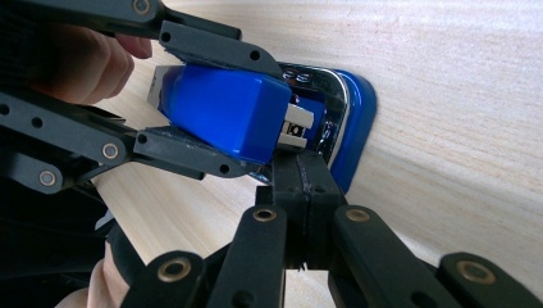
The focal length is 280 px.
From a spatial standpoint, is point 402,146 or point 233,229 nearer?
point 402,146

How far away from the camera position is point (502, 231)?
0.271ft

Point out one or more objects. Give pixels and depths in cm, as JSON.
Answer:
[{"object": "stapler", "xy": [224, 116], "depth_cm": 7.6}]

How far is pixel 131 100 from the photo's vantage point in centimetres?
25.6

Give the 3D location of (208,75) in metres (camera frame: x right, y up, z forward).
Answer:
(-0.018, 0.023, 0.080)

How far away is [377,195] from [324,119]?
3.5cm

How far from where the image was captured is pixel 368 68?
0.116 metres

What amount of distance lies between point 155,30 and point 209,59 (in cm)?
1.9

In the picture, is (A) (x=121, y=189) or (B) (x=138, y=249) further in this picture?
(A) (x=121, y=189)

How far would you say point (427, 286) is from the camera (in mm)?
43

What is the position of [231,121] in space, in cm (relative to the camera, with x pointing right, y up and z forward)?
(-1.1, 0.9, 7.6)

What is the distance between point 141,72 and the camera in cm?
25.0

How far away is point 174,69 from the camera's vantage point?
110 mm

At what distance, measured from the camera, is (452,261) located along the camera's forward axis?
5.1 centimetres

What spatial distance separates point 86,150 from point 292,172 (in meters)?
0.061

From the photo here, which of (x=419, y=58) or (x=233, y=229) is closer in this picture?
(x=419, y=58)

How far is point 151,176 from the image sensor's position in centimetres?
21.5

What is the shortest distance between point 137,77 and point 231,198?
168 mm
